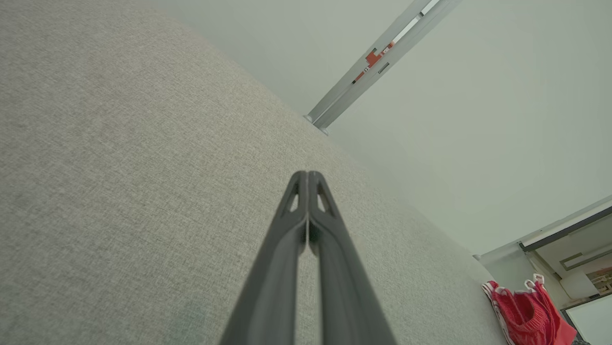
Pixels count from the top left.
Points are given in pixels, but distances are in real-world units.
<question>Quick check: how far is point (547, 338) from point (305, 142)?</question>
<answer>I get 499 mm.</answer>
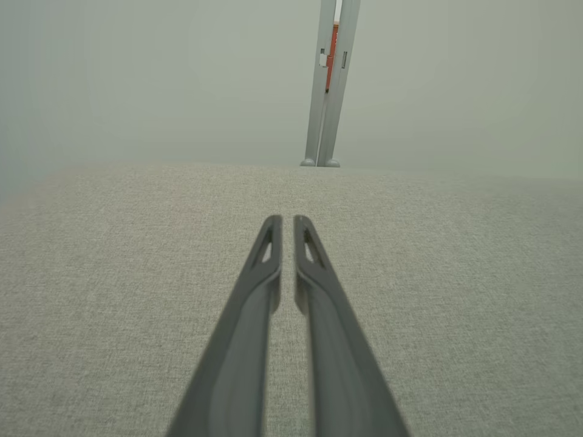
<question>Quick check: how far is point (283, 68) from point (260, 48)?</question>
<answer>I get 67 mm.</answer>
